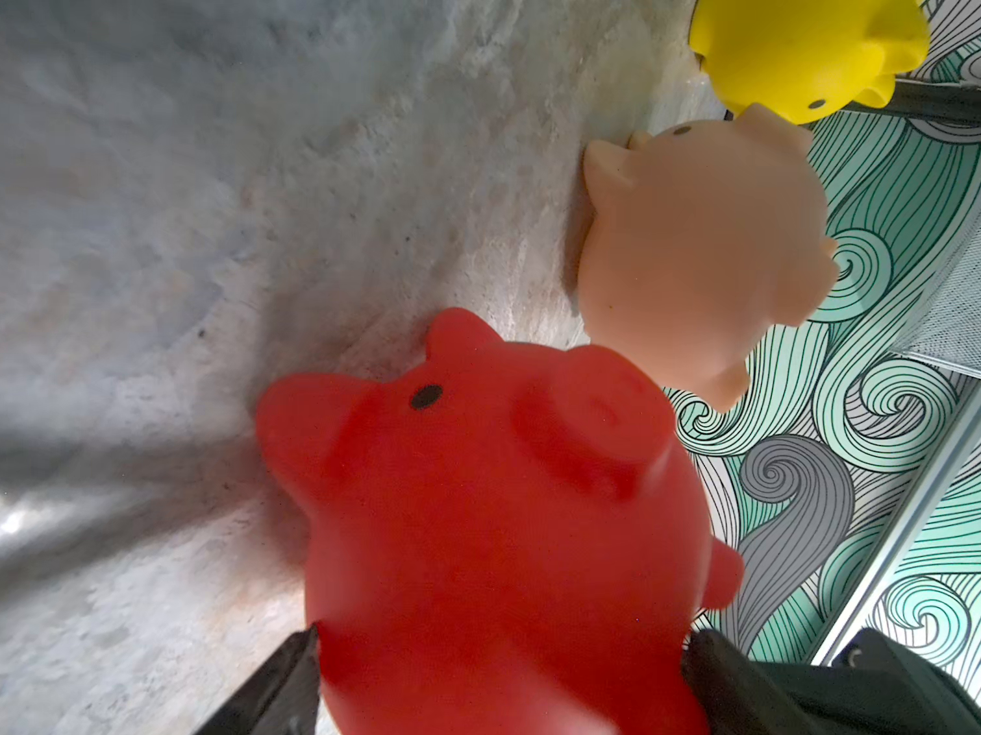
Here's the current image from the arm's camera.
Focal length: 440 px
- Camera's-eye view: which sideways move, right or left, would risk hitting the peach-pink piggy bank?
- Right.
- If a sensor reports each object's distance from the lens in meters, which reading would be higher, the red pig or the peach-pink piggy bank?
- The peach-pink piggy bank.
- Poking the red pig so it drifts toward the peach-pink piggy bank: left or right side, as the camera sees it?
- Left.
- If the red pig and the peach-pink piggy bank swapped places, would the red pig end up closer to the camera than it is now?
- No.
